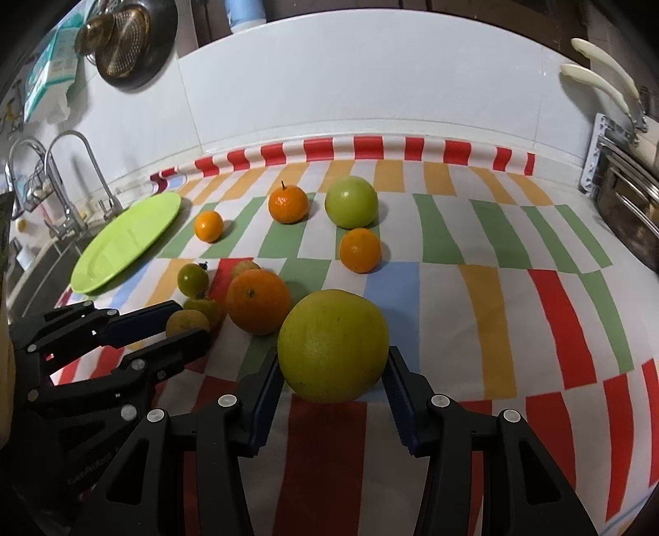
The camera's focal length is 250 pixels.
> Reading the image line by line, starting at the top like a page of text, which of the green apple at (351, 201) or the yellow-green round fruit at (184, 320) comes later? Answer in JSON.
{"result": "the yellow-green round fruit"}
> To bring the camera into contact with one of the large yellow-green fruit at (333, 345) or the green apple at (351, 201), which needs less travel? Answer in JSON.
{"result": "the large yellow-green fruit"}
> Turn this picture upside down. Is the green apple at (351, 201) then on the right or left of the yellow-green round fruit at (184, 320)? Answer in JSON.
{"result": "left"}
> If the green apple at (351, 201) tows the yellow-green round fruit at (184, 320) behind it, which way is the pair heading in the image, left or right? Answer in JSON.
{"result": "right"}
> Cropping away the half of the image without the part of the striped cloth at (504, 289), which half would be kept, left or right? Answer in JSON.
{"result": "right"}
